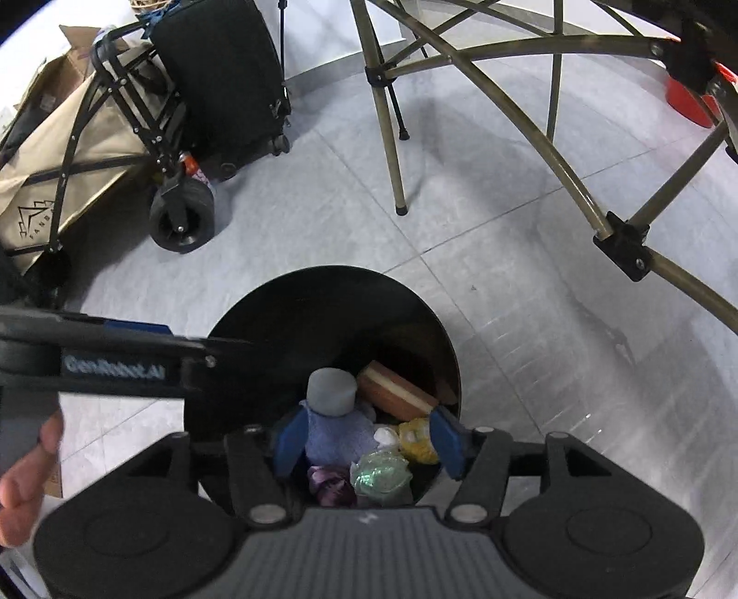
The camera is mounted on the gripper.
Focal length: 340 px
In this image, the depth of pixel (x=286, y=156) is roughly 0.855 m.
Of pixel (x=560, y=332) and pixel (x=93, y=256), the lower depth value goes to pixel (x=560, y=332).
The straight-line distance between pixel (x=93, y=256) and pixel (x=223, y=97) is 0.784 m.
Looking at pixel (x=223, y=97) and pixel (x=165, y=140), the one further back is pixel (x=223, y=97).
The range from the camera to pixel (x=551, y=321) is 0.495 m.
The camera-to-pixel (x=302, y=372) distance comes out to 0.400 m.
